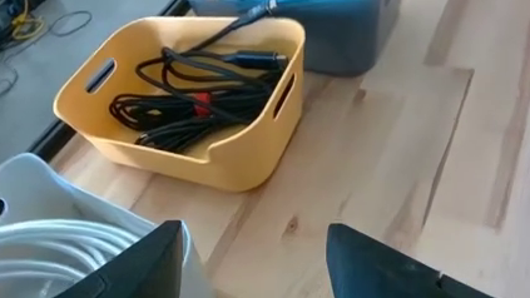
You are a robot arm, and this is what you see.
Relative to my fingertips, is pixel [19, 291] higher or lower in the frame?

lower

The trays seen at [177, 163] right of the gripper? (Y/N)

N

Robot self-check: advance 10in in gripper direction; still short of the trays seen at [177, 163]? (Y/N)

N

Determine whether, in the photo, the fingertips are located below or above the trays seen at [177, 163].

below

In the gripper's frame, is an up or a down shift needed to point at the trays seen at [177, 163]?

down

